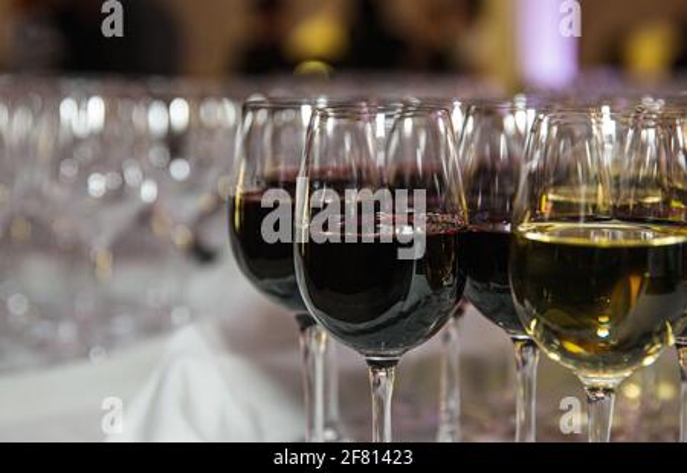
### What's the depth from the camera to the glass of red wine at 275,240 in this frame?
about 78.7 cm

